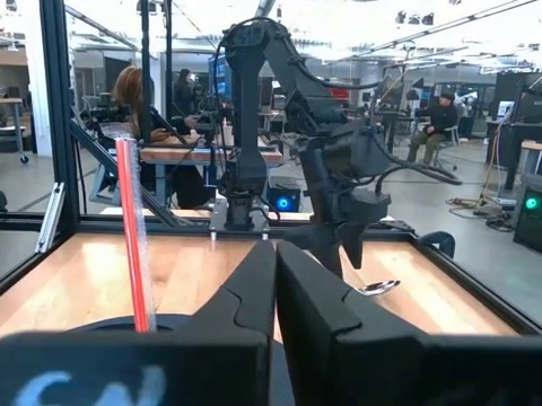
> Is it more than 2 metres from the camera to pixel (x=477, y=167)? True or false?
true
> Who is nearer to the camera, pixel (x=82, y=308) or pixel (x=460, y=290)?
pixel (x=82, y=308)
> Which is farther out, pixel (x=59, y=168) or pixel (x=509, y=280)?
pixel (x=509, y=280)
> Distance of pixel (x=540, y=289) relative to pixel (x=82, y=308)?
approximately 2.307 metres
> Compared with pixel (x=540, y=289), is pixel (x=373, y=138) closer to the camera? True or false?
true
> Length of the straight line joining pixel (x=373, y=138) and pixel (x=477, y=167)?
approximately 4.129 metres
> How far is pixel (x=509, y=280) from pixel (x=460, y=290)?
approximately 1.910 metres
